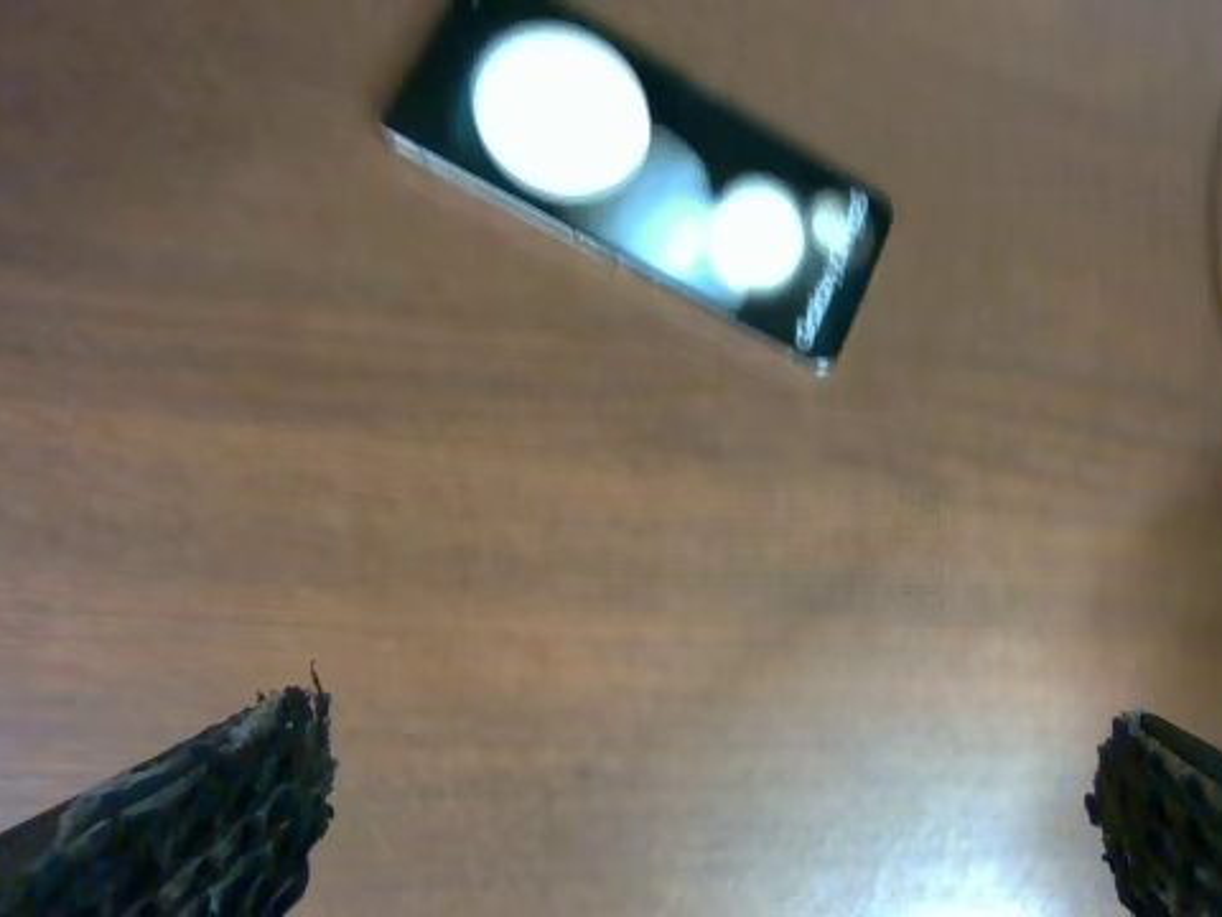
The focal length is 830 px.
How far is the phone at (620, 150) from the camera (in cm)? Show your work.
Actual size: about 16.3 cm
Endpoints: (426, 50), (869, 280)
Apparent size = sqrt((869 - 426)^2 + (280 - 50)^2) = 499 px
Depth = focal length * actual size / apparent size = 830 * 16.3 / 499 = 27.1 cm
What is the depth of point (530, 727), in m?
0.251
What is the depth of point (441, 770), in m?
0.242
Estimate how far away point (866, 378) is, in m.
0.299
